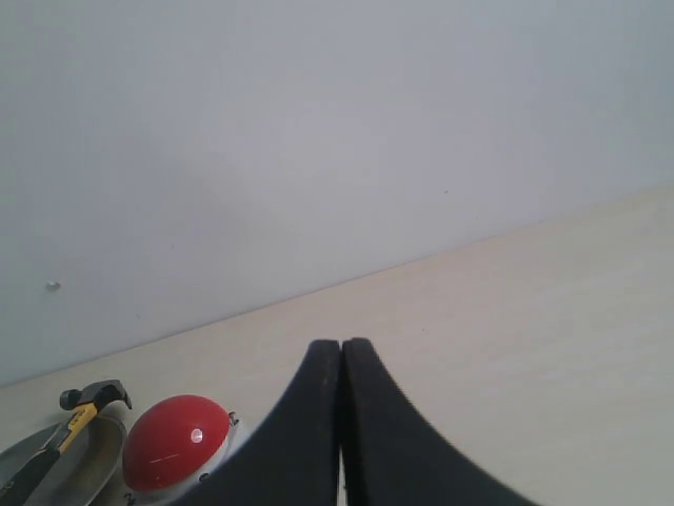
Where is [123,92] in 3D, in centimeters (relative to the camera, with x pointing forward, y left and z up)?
(58.9, 23.8, 15.9)

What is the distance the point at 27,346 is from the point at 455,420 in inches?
24.37

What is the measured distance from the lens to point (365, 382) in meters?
0.10

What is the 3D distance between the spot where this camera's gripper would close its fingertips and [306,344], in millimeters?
474

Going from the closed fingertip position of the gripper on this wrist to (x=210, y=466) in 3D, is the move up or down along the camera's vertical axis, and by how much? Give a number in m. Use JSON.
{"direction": "down", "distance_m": 0.144}

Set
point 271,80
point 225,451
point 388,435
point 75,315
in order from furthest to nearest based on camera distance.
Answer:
point 75,315, point 271,80, point 225,451, point 388,435

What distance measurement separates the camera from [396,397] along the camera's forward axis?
90 millimetres

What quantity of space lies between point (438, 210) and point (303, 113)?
0.20m

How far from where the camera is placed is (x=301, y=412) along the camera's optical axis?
0.277 feet

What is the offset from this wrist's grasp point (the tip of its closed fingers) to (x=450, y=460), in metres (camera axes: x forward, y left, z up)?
(-0.049, -0.014, 0.003)

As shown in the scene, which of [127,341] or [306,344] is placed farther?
[127,341]

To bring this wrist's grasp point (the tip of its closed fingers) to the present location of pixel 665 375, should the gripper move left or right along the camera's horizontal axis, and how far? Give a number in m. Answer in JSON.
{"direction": "right", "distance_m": 0.235}

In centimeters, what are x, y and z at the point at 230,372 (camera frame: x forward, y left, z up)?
(58.4, 11.8, -15.6)

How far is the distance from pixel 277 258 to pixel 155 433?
298 mm

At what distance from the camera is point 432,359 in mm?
482

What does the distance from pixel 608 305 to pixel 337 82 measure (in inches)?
13.95

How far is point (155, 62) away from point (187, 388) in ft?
1.19

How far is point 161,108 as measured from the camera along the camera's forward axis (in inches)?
23.47

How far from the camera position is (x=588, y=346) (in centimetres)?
43.0

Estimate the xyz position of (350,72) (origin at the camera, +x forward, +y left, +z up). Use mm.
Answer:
(577, -16, 179)

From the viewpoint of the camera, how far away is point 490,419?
39.4cm

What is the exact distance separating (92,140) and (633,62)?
616 mm

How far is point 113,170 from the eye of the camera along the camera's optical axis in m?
0.63

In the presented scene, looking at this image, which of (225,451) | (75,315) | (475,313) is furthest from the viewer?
(75,315)

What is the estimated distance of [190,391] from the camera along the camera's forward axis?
0.58m

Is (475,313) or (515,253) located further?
(515,253)
